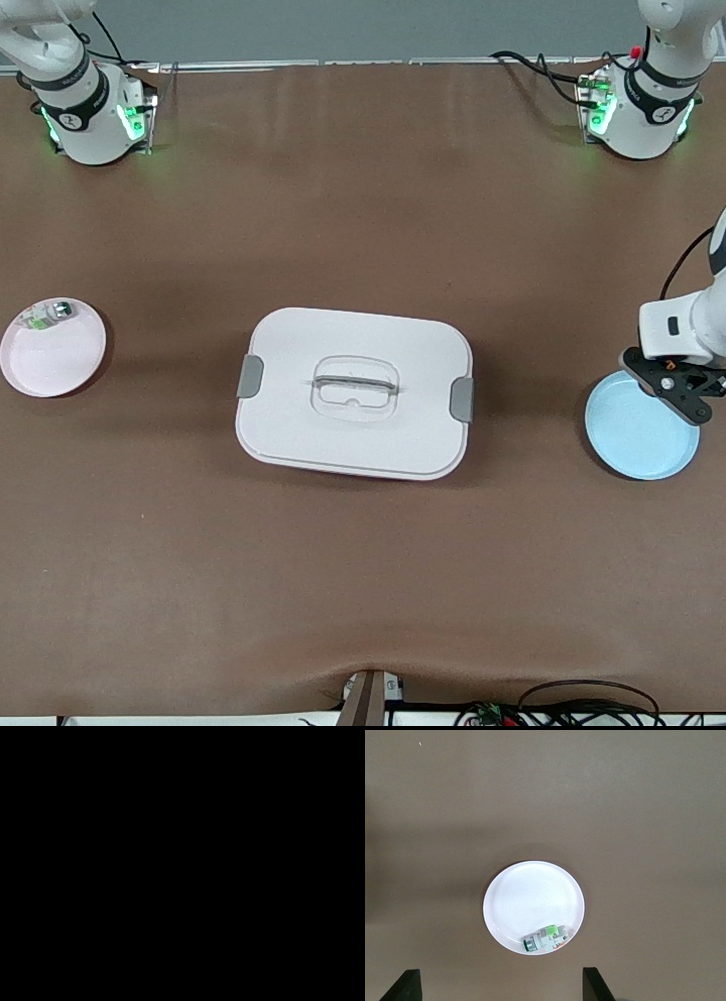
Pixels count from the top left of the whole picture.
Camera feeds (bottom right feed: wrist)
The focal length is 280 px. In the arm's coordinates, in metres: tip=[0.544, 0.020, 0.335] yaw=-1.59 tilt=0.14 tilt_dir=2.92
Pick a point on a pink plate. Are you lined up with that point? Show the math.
Pink plate: at (528, 894)
Spot straight below the gripper: (517, 858)
Offset right in the picture ≈ 0.020 m
Offset up in the picture ≈ -0.066 m
Picture right, in the arm's axes = (cos(yaw), sin(yaw)) = (cos(-1.59), sin(-1.59)) = (-0.019, -1.000)
Picture up, in the arm's axes = (-sin(yaw), cos(yaw)) = (1.000, -0.019)
Move = offset right * picture right + offset up * picture up = 0.020 * (-0.019, -1.000) + (-0.066) * (1.000, -0.019) = (-0.066, -0.019) m
Target = tip + move = (0.544, 0.020) + (-0.066, -0.019) = (0.478, 0.001) m
Length of the move = sqrt((-0.066)^2 + (-0.019)^2) = 0.069 m
Lined up (within 0.02 m)? 0.069 >= 0.02, so no
